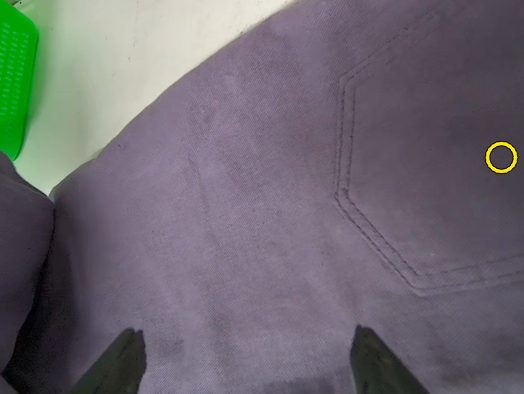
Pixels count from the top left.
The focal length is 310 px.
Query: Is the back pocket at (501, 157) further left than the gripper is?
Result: Nope.
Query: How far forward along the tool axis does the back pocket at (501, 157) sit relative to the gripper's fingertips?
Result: 70 mm more.
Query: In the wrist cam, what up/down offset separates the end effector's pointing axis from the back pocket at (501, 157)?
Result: Moving 27 mm up aligns it.
